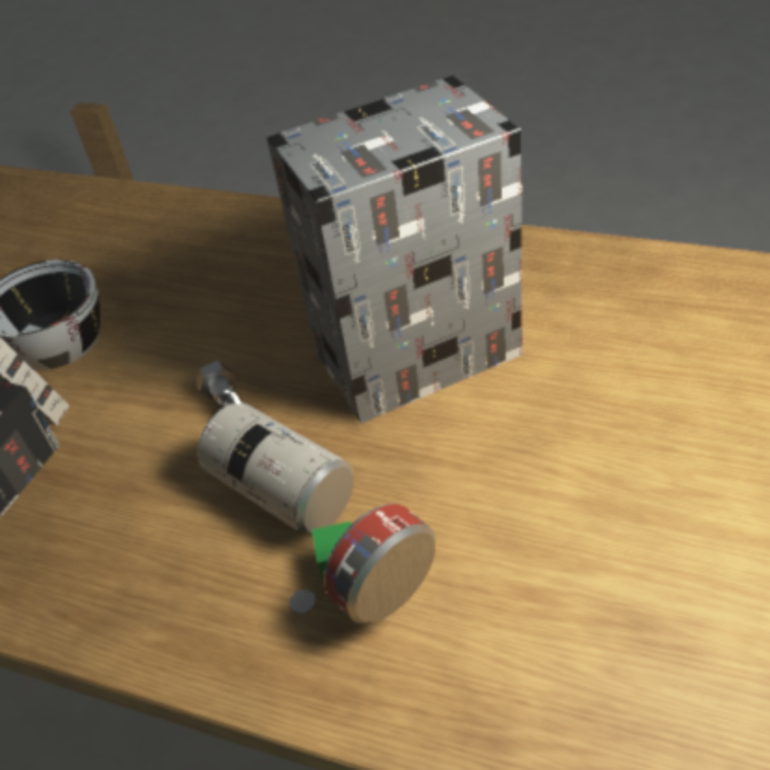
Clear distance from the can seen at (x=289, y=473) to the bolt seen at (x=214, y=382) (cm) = 1.5 cm
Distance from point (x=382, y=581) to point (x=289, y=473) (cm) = 11.8 cm
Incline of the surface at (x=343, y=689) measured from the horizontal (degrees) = 0°
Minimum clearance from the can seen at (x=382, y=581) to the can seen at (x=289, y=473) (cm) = 5.6 cm
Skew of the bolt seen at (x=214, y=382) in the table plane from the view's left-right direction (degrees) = 62°
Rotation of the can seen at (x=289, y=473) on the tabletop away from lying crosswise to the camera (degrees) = 39°
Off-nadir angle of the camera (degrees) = 44°
